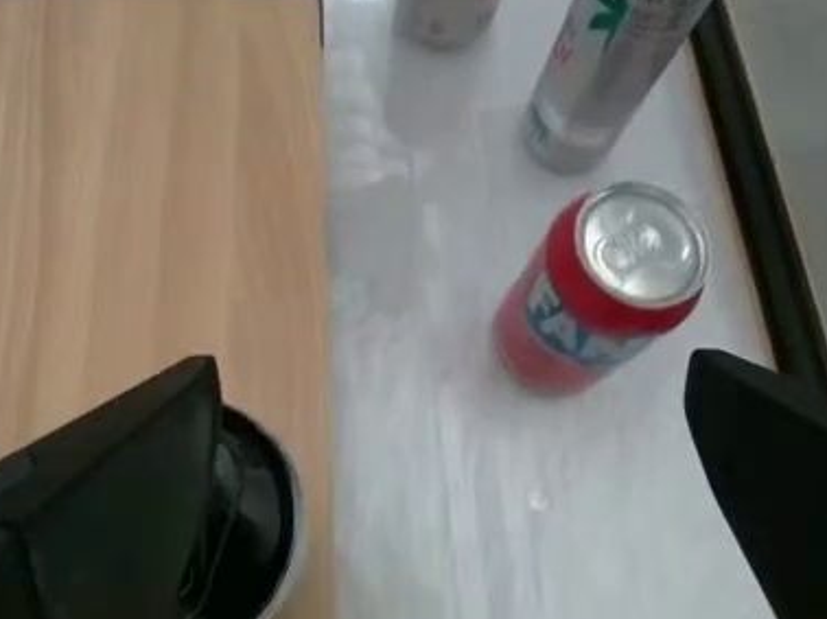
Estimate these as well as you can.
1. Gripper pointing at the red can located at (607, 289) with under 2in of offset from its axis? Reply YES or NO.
NO
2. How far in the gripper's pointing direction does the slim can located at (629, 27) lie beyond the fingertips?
Approximately 25cm
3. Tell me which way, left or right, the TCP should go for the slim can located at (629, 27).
Right
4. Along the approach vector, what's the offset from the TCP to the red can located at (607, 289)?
Approximately 16cm
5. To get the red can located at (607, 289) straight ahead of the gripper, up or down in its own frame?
Down
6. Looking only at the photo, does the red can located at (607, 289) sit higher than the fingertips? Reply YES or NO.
YES
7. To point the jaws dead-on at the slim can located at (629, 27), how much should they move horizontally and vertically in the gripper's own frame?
Right by 10cm; up by 5cm
